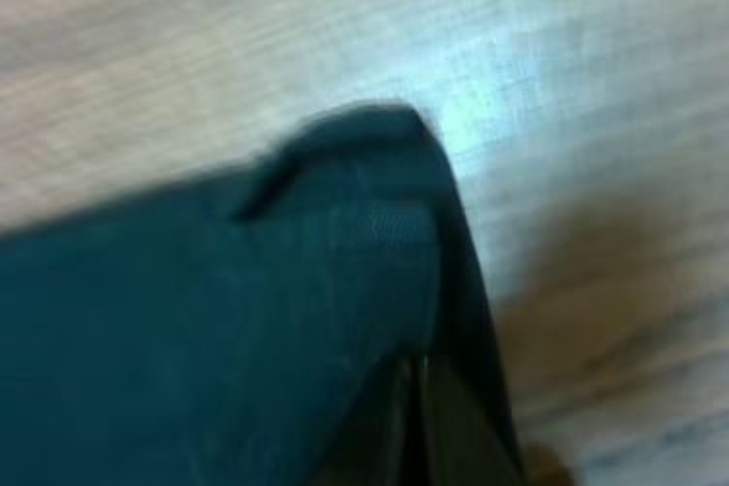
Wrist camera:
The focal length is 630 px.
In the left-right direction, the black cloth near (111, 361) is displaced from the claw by 6.4 cm left.
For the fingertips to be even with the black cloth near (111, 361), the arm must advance 3.0 cm.
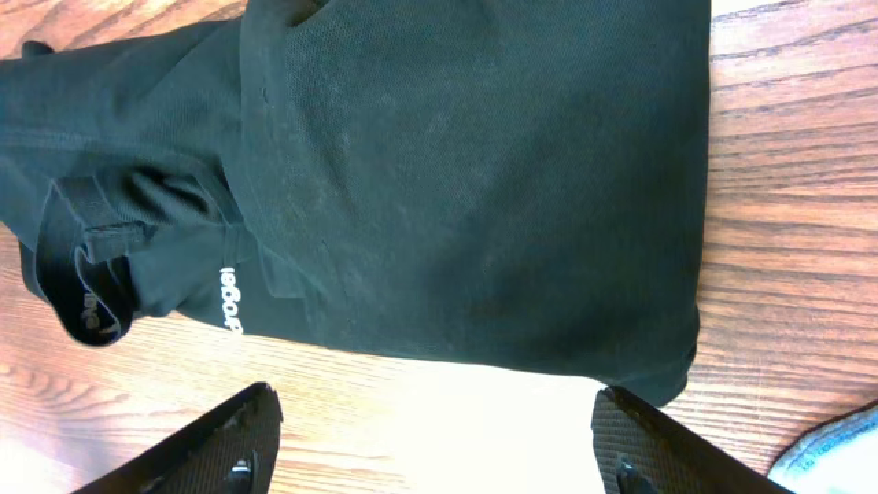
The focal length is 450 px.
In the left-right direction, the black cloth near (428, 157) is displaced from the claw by 0.3 cm left.
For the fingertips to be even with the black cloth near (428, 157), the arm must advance 9.6 cm.
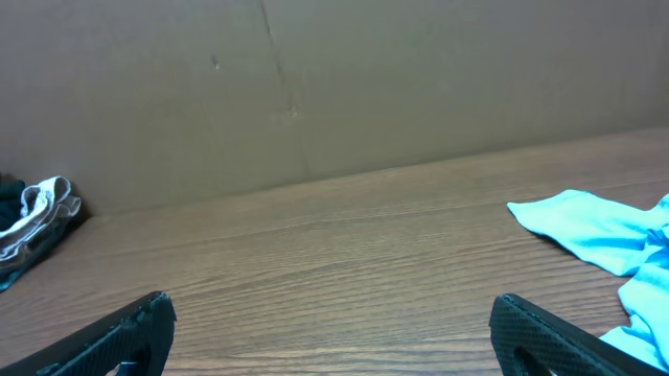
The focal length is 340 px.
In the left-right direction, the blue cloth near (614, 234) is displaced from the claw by 28.3 cm right.
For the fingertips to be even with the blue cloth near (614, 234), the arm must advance 21.7 cm.
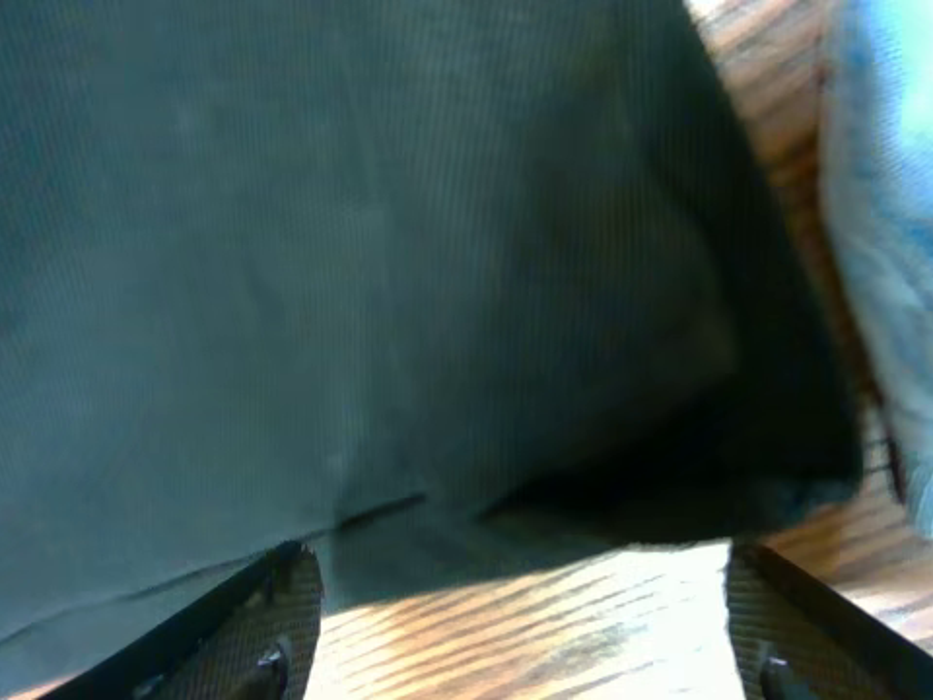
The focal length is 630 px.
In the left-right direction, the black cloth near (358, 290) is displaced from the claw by 2.5 cm left.
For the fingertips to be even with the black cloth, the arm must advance 1.8 cm.
